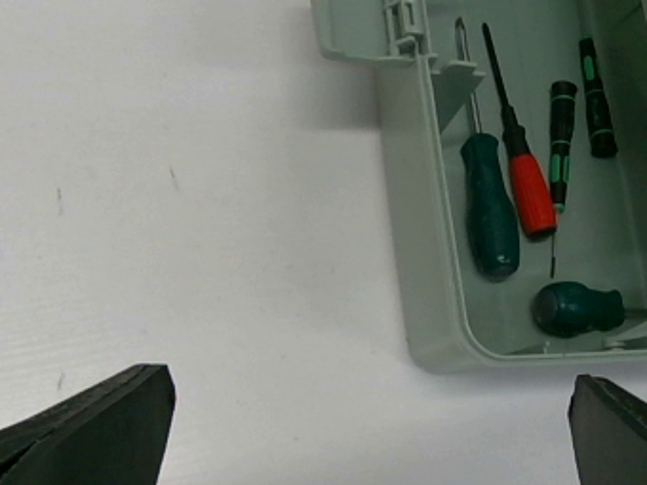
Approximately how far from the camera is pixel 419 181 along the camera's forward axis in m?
0.406

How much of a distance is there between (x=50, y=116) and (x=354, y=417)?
9.75 inches

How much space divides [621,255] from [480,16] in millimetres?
203

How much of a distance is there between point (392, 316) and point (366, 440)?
7.8 cm

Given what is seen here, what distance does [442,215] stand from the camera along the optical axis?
36.5 cm

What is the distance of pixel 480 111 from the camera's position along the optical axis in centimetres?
52.2

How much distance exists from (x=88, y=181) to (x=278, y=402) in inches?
6.56

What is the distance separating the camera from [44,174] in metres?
0.441

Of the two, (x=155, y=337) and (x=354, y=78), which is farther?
(x=354, y=78)

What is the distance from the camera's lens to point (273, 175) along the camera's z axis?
474mm

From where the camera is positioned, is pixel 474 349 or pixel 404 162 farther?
pixel 404 162

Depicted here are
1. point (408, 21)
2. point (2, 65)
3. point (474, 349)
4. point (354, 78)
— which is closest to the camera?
point (474, 349)

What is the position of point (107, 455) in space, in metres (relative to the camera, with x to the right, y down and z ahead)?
(-0.035, 0.034, 0.121)

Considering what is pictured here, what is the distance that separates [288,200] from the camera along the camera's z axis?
47.1cm

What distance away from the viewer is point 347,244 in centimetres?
47.0

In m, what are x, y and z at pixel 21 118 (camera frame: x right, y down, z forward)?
(-0.170, -0.069, 0.449)

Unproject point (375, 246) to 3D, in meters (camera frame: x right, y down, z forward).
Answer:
(0.034, 0.003, 0.475)

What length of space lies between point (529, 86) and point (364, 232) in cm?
17.7

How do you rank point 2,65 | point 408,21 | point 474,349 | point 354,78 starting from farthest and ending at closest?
point 354,78 > point 2,65 > point 408,21 > point 474,349

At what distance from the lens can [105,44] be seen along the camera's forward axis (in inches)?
18.80

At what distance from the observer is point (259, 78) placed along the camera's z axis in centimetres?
49.5

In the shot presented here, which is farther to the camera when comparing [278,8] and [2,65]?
[278,8]

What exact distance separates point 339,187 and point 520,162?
0.124 m
